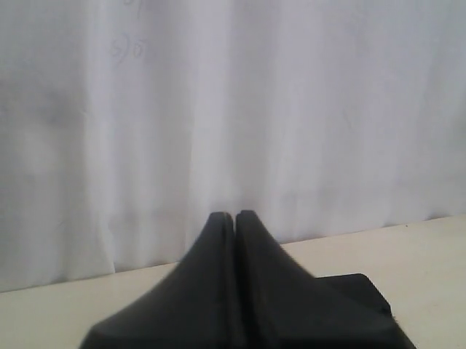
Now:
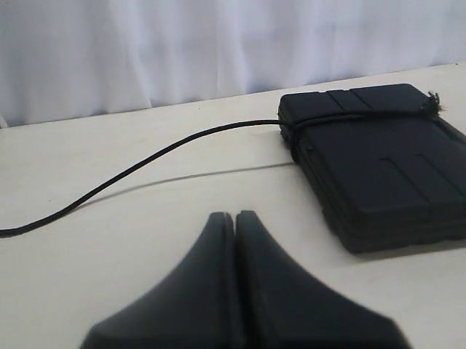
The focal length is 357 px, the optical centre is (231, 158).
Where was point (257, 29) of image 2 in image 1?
[225, 199]
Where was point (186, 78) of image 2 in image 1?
[154, 243]
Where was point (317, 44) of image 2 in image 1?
[280, 210]
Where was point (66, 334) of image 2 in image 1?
out of view
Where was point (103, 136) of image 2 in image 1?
[59, 316]
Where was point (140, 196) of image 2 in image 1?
out of view
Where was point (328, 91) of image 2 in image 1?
hidden
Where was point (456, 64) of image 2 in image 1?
[406, 223]
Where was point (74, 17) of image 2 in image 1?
[47, 195]
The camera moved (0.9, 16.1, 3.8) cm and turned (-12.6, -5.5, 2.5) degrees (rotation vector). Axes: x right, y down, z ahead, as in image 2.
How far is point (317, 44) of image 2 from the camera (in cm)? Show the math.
In image 1: (280, 210)
Lens distortion: small
Corrected for the turn = (280, 210) rotated by (12.6, 5.5, -2.5) degrees = (316, 128)
Disparity in y = 128 - 44 = 84 px
Pixels from centre = 128 - 158 = -30 px
Depth = (focal length * move down - pixels from centre * move ahead) / disparity = (357 * 16.1 - (-30) * 3.8) / 84 = (5747.7 - (-114)) / 84 = 5861.7 / 84 = 69.8 cm
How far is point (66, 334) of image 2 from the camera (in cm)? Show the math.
In image 1: out of view, so can't triangulate
Depth: about 30.0 cm
